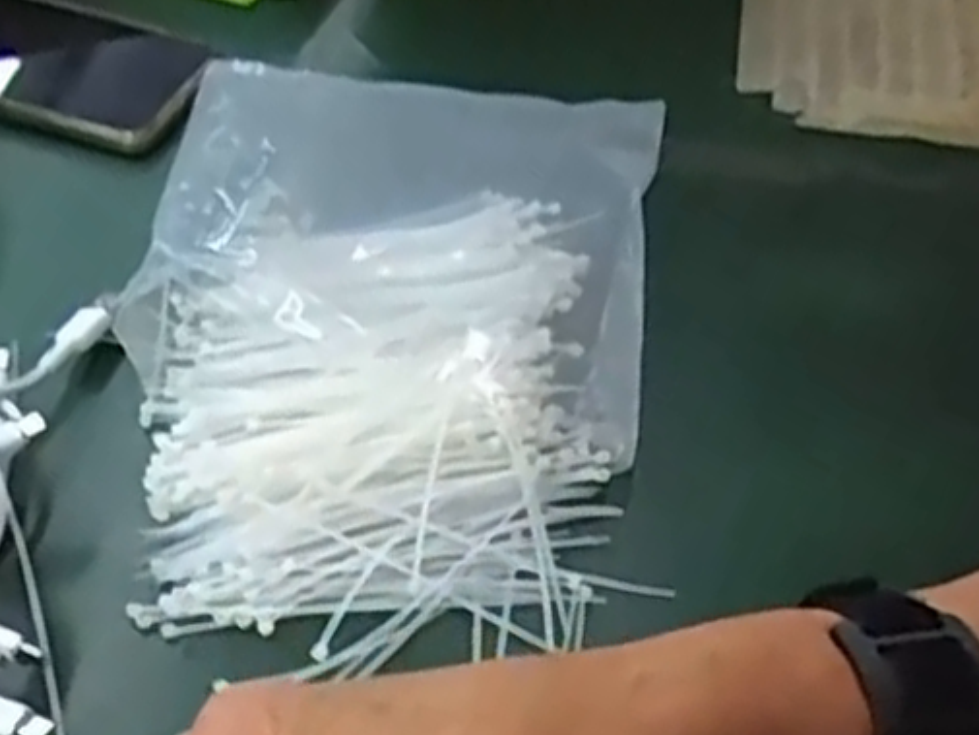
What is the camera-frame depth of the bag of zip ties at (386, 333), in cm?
48.7
